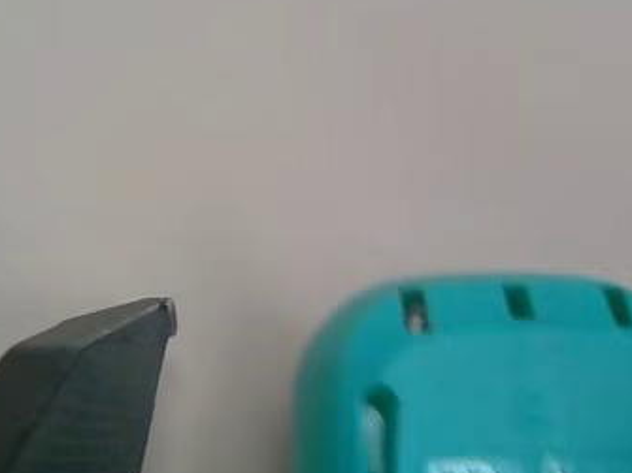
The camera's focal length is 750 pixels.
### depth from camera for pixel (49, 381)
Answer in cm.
Roughly 6.9 cm from the viewpoint.

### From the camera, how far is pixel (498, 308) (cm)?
Roughly 8.6 cm.

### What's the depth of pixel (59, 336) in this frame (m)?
Close to 0.078 m.

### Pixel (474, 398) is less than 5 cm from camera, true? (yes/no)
no

